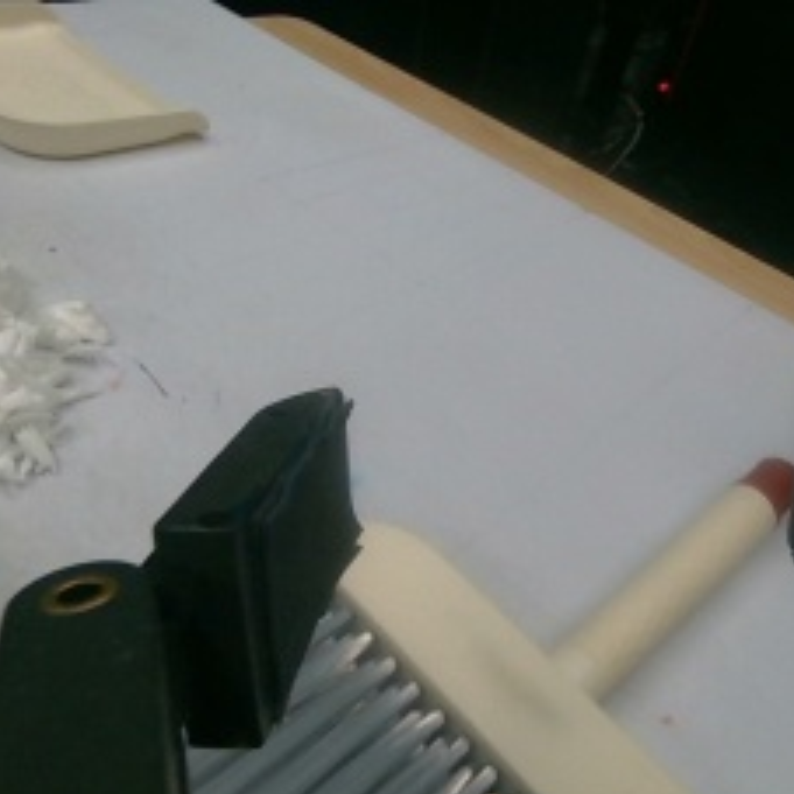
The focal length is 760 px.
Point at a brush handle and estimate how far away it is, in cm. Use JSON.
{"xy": [599, 655], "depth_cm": 23.6}
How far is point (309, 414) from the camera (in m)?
0.090
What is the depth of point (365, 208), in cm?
41.3
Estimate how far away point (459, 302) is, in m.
0.364
